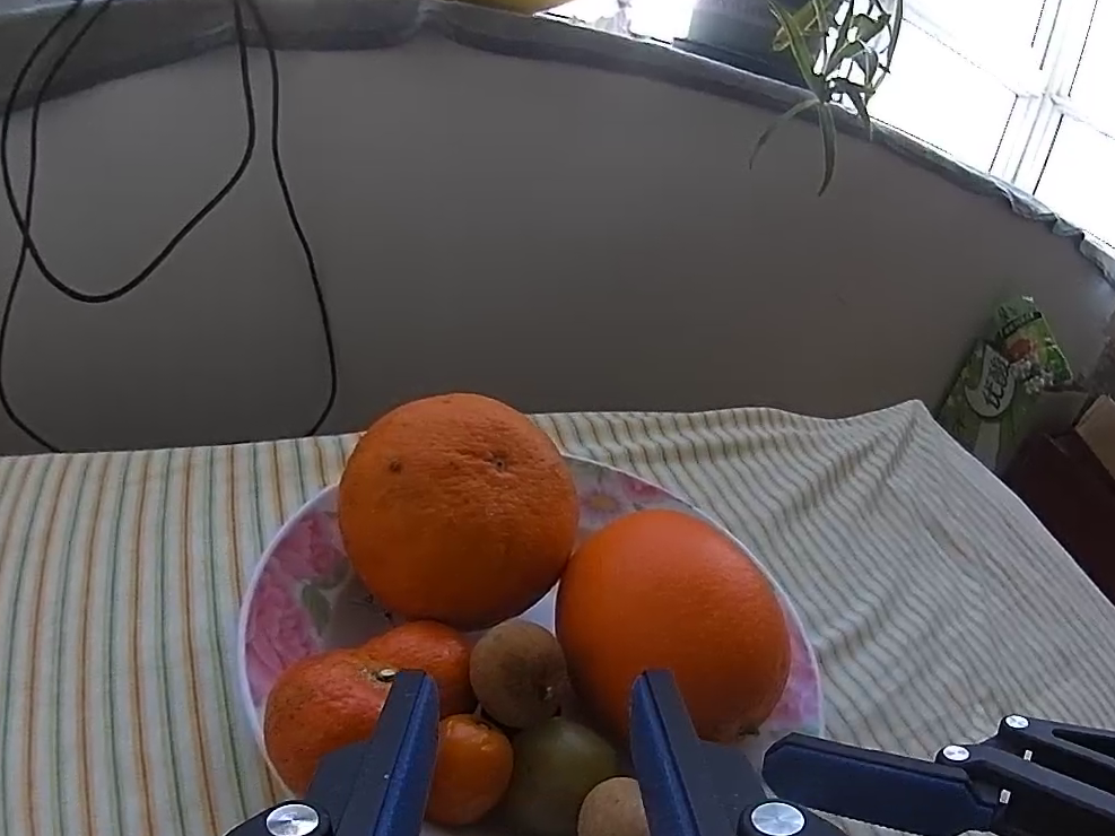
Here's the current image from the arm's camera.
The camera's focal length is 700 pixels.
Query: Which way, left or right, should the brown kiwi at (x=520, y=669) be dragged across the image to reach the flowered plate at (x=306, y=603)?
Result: left
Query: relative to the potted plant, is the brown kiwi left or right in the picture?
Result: left
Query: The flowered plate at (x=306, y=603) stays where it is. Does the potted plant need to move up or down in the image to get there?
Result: down
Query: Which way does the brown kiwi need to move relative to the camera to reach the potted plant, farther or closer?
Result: farther
